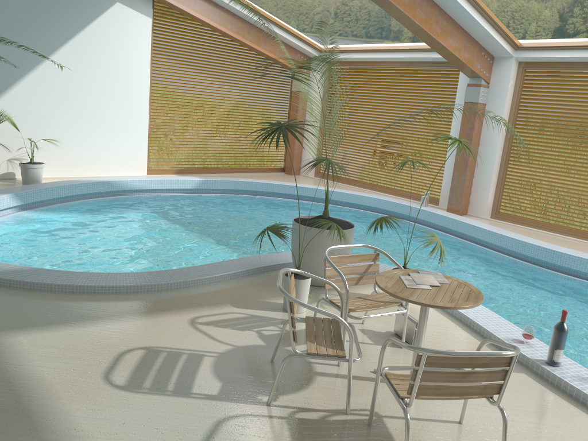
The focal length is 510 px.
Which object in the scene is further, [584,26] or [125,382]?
[584,26]

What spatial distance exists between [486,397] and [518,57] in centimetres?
823

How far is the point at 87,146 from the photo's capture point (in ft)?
33.3

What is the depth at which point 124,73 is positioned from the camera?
33.9 ft

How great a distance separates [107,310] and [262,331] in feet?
4.31

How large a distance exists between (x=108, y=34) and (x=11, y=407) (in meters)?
8.73

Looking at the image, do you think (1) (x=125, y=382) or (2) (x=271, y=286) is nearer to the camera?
(1) (x=125, y=382)

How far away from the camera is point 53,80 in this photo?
372 inches

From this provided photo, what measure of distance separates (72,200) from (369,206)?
5933 mm

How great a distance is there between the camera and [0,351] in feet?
11.3

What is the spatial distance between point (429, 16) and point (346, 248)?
479cm

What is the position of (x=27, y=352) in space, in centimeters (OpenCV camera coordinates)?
(-181, 90, 346)

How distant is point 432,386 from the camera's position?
8.44 ft

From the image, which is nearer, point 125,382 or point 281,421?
point 281,421

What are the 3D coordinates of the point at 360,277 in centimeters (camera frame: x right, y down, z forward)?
(55, 47, 418)

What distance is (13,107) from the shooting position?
29.9 feet

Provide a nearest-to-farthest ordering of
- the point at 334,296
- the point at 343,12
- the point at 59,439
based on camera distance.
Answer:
the point at 59,439
the point at 334,296
the point at 343,12

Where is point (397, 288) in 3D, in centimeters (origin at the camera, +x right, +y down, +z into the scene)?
(66, 44, 328)

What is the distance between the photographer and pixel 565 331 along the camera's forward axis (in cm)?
376

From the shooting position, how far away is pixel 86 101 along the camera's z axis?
9.95 metres

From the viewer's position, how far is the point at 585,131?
900 cm

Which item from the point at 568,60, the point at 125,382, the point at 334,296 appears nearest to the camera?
the point at 125,382

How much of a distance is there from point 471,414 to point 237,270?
2.78 m
